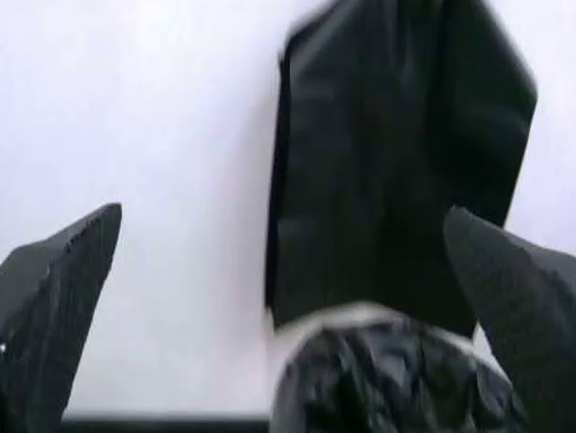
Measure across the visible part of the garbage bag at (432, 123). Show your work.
Real span ≈ 29.1 cm
Endpoints: (278, 110), (528, 131)
Span in pixels = √((528 - 278)² + (131 - 110)²) = 251 px
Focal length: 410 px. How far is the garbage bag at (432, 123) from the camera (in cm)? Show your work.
Depth = focal length · real span / span in pixels = 410 · 29.1 / 251 = 47.5 cm
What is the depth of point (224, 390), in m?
0.620
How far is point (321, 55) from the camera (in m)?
0.453
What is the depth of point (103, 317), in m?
0.564
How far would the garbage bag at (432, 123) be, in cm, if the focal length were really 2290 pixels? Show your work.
Depth = focal length · real span / span in pixels = 2290 · 29.1 / 251 = 265.5 cm
